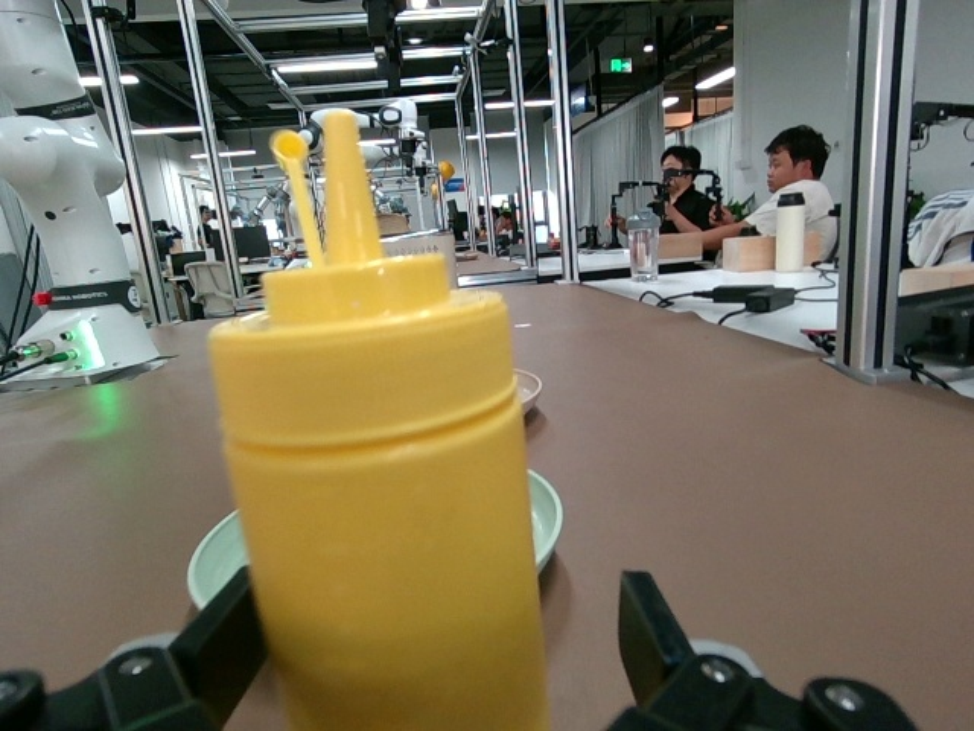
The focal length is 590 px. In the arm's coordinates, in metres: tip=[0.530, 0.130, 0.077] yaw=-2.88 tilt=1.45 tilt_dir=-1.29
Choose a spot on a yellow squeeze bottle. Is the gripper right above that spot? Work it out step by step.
Yellow squeeze bottle: pixel (373, 430)
Going straight down, the gripper lands: below the image
Gap right in the image ≈ -0.002 m
Gap up in the image ≈ -0.056 m, after correcting for the viewing angle (in raw pixels, the point is above the landing spot)
Image right, in the arm's axes = (cos(yaw), sin(yaw)) = (cos(-2.88), sin(-2.88)) = (-0.966, -0.259)
Image up, in the arm's axes = (-sin(yaw), cos(yaw)) = (0.259, -0.966)
Move = gap right × image right + gap up × image up = -0.002 × (-0.966, -0.259) + (-0.056) × (0.259, -0.966) = (-0.013, 0.055) m
Target = tip + move = (0.530, 0.130) + (-0.013, 0.055) = (0.517, 0.185) m
Length of the move = √((-0.013)² + 0.055²) = 0.057 m
Lined up (within 0.02 m)? 0.057 ≥ 0.02, so no
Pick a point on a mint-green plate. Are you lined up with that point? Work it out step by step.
Mint-green plate: pixel (218, 559)
Going straight down, the gripper lands: below the image
Gap right in the image ≈ -0.142 m
Gap up in the image ≈ 0.137 m
Image right, in the arm's axes = (cos(yaw), sin(yaw)) = (cos(-2.88), sin(-2.88)) = (-0.966, -0.259)
Image up, in the arm's axes = (-sin(yaw), cos(yaw)) = (0.259, -0.966)
Move = gap right × image right + gap up × image up = -0.142 × (-0.966, -0.259) + 0.137 × (0.259, -0.966) = (0.173, -0.096) m
Target = tip + move = (0.530, 0.130) + (0.173, -0.096) = (0.703, 0.034) m
Length of the move = √(0.173² + (-0.096)²) = 0.198 m
Lined up (within 0.02 m)? 0.198 ≥ 0.02, so no
